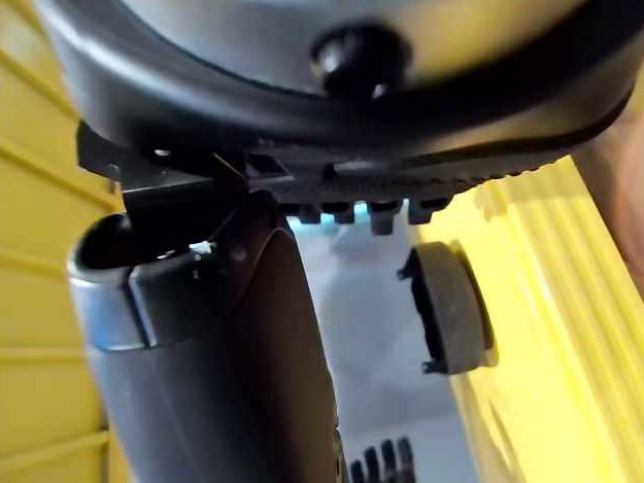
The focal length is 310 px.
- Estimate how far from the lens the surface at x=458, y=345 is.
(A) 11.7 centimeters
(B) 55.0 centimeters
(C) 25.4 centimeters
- C
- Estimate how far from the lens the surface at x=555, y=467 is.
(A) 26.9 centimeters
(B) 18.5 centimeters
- B
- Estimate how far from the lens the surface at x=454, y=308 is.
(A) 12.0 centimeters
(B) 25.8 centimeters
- B
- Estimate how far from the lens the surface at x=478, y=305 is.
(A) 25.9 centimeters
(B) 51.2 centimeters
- A
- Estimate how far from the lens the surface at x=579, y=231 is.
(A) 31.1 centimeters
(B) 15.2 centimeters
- B
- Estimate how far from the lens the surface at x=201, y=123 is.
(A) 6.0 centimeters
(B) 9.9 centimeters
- A
